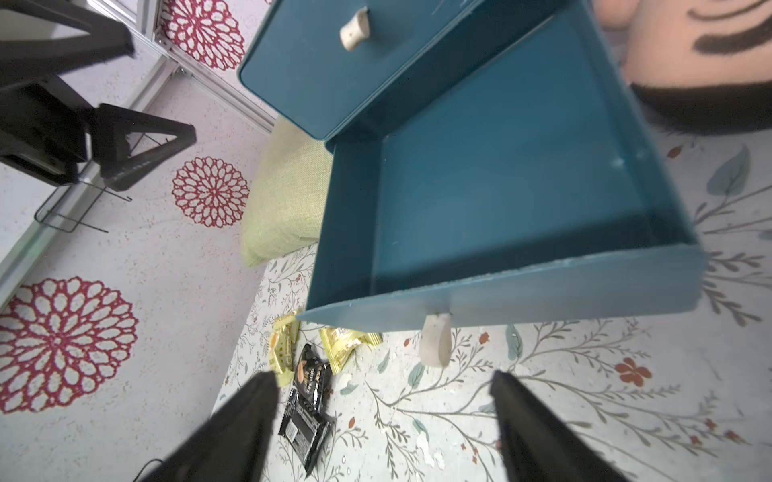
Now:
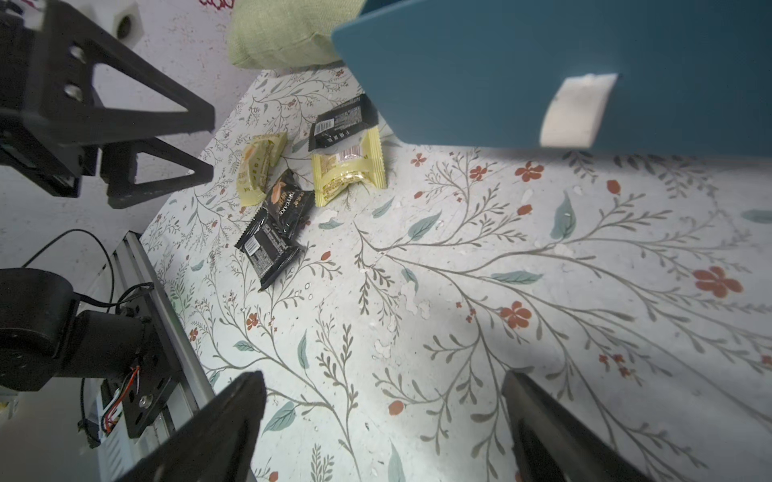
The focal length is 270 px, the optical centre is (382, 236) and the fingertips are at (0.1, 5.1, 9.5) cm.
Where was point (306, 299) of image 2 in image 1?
[345, 475]
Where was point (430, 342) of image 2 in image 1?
out of view
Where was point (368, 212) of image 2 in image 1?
[374, 369]
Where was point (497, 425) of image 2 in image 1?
out of view
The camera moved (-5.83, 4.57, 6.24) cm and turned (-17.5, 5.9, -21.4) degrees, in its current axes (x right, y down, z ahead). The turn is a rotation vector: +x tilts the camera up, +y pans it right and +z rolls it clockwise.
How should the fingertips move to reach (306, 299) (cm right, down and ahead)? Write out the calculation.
Match in image 1: (345, 475)
Lens distortion: small, but non-square pixels can throw off triangulation
Estimated depth ≈ 24.5 cm
Right of the camera ≈ -7.0 cm
Down from the camera ≈ 5.4 cm
From the fingertips = (right, down, depth) − fingertips = (-7.0, 5.4, 24.5) − (0.1, 5.1, 9.5) = (-7.1, 0.3, 15.0) cm
Is that point where the fingertips would close? no
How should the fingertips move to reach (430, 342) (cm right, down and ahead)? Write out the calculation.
Match in image 1: out of view, so can't triangulate
Estimated depth ≈ 17.8 cm
Right of the camera ≈ 3.2 cm
Down from the camera ≈ 6.6 cm
From the fingertips = (right, down, depth) − fingertips = (3.2, 6.6, 17.8) − (0.1, 5.1, 9.5) = (3.1, 1.5, 8.3) cm
Is that point where the fingertips would close? no
